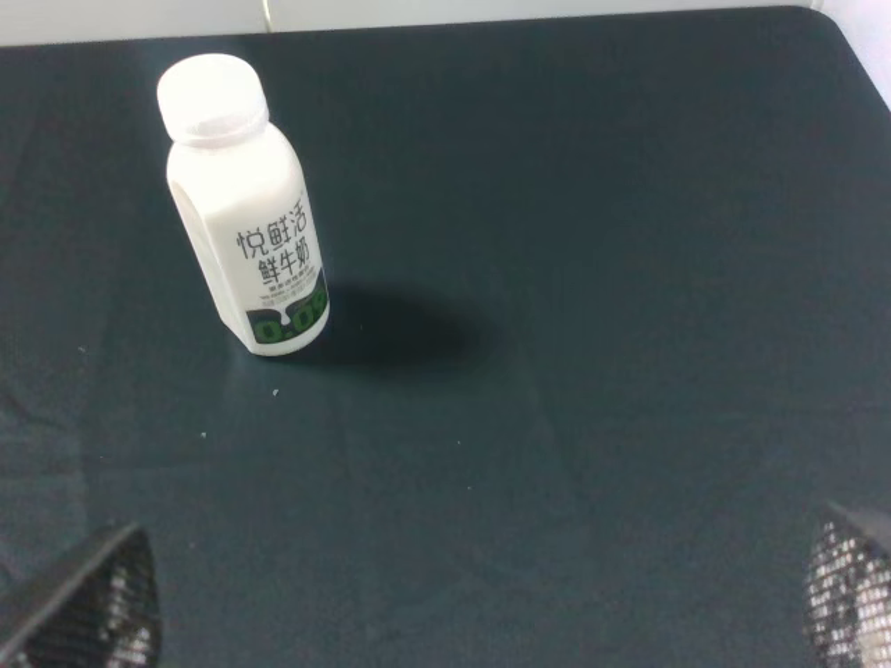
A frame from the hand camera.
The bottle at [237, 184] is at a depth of 36 centimetres.
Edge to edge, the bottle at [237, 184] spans 6 centimetres.
